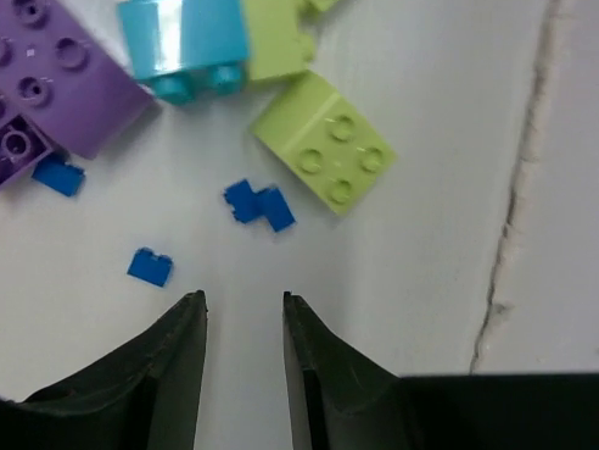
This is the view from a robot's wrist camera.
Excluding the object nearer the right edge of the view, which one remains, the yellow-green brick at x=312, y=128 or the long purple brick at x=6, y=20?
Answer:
The long purple brick
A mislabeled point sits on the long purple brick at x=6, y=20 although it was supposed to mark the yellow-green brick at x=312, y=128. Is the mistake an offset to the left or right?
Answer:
Left
